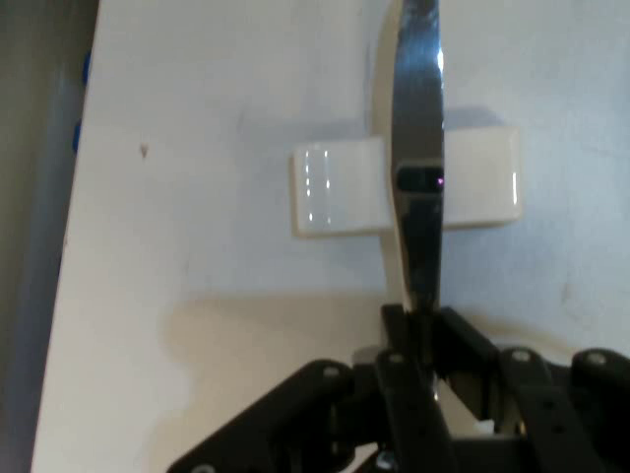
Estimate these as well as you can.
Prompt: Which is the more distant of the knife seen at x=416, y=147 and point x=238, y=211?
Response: point x=238, y=211

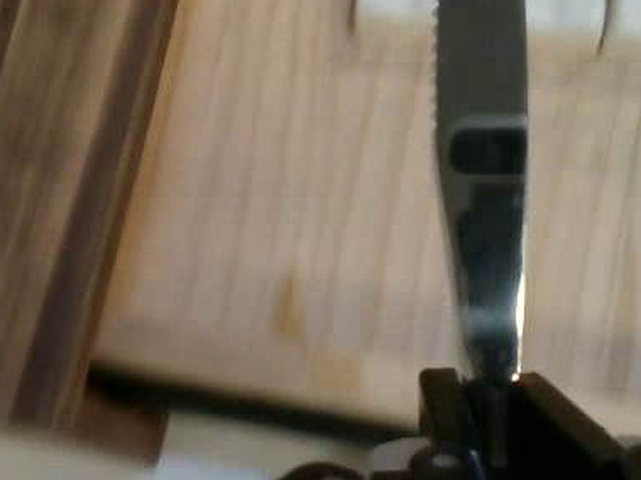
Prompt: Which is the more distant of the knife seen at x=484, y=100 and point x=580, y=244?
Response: point x=580, y=244

